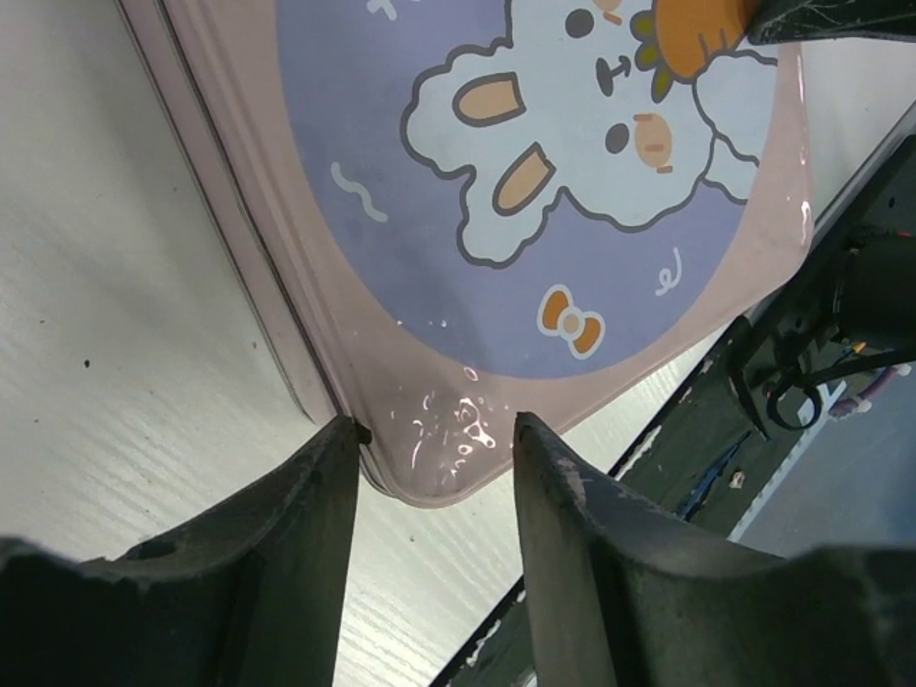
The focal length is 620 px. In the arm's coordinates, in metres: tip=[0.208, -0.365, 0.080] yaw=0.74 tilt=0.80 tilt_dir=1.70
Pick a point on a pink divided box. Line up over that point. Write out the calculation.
Pink divided box: pixel (505, 178)
Spot straight below the gripper: (422, 415)
Offset right in the image ≈ 0.026 m
Offset up in the image ≈ 0.056 m
Image right, in the arm's axes = (cos(yaw), sin(yaw)) = (cos(0.74), sin(0.74)) = (0.738, 0.674)
Image up, in the arm's axes = (-sin(yaw), cos(yaw)) = (-0.674, 0.738)
Move = offset right * image right + offset up * image up = 0.026 * (0.738, 0.674) + 0.056 * (-0.674, 0.738) = (-0.019, 0.059) m
Goal = tip + move = (0.208, -0.365) + (-0.019, 0.059) = (0.189, -0.306) m
Length of the move = sqrt((-0.019)^2 + 0.059^2) = 0.062 m
Lined up to begin with (within 0.02 m)? 0.062 >= 0.02, so no
